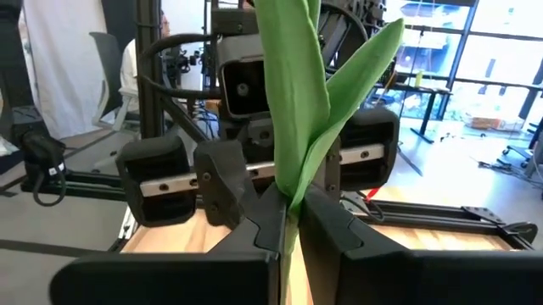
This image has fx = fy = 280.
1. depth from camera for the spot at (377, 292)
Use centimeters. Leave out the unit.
4.7
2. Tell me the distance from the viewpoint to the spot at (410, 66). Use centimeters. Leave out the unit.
419.5
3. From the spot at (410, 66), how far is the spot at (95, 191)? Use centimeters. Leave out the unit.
461.0
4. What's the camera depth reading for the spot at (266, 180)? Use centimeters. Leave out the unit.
19.4
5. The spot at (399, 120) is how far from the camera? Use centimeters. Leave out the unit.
19.0
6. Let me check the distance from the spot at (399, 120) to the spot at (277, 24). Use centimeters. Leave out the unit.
14.0
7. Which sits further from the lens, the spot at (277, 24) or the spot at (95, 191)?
spot at (95, 191)
